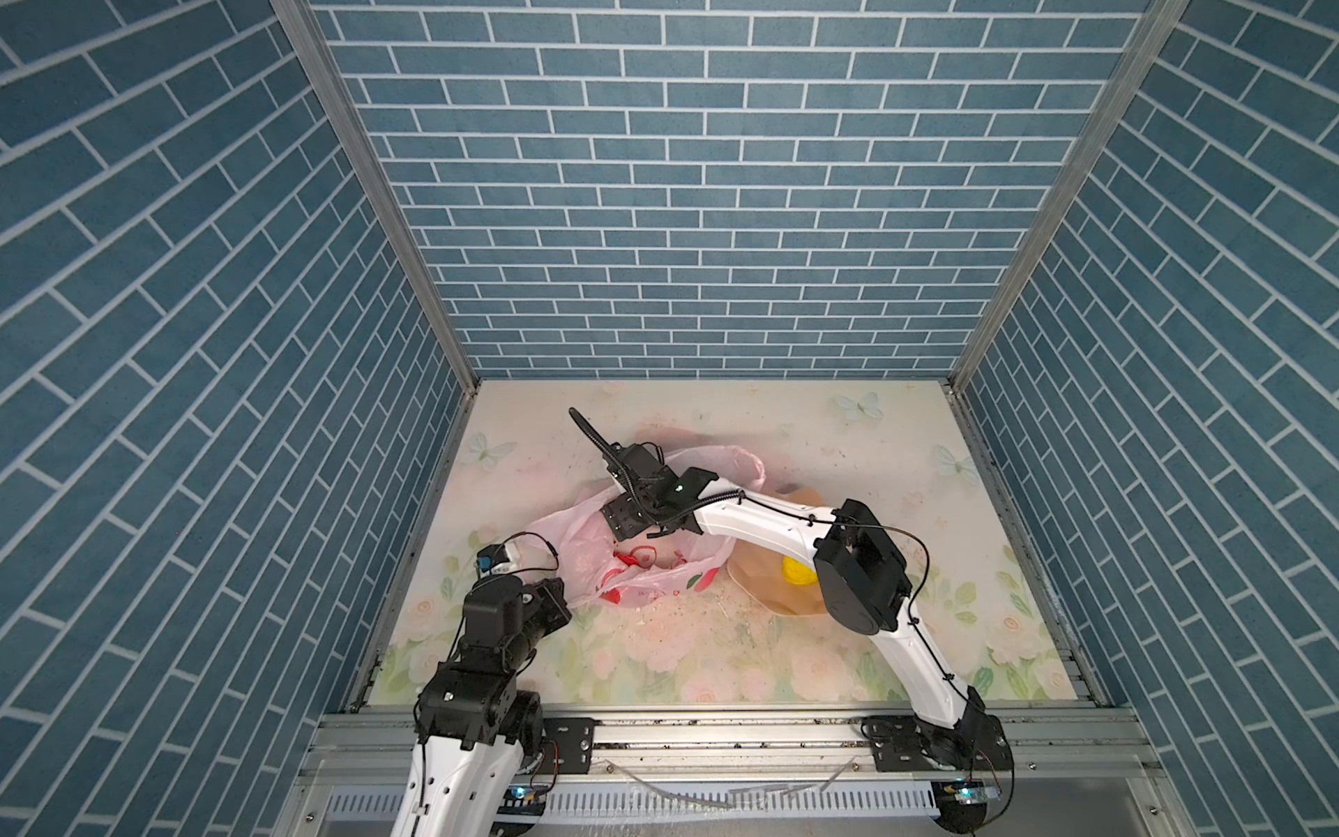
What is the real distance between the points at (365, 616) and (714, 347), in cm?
85.6
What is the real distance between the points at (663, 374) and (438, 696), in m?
0.858
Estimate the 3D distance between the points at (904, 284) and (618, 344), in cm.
63.8
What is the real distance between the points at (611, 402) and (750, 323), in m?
0.369
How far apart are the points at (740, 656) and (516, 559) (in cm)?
39.4
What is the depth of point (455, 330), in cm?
115.0
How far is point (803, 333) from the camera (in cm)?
116.8
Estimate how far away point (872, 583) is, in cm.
56.7
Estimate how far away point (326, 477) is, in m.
0.777
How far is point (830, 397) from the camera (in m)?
1.216
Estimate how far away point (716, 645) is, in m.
0.852
